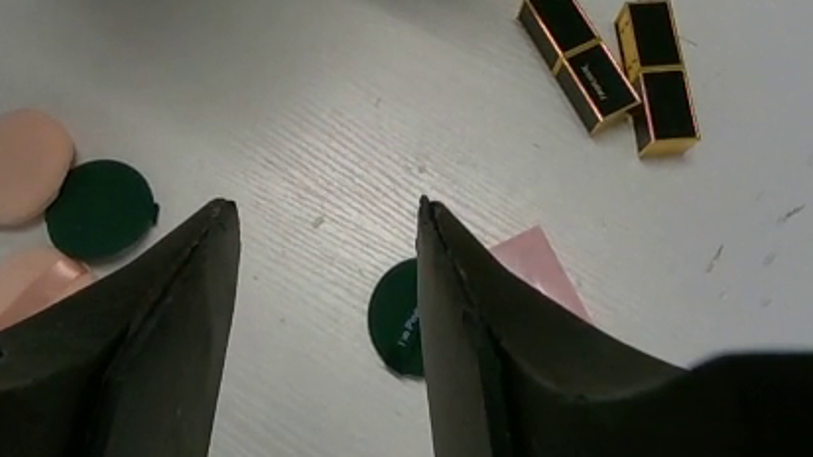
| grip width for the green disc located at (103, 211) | 0.048 meters |
